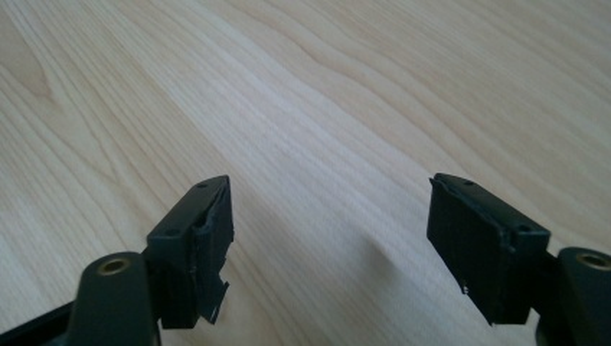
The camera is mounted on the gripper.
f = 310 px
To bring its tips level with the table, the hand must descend 1.7 cm.
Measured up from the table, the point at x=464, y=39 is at 0.0 cm.
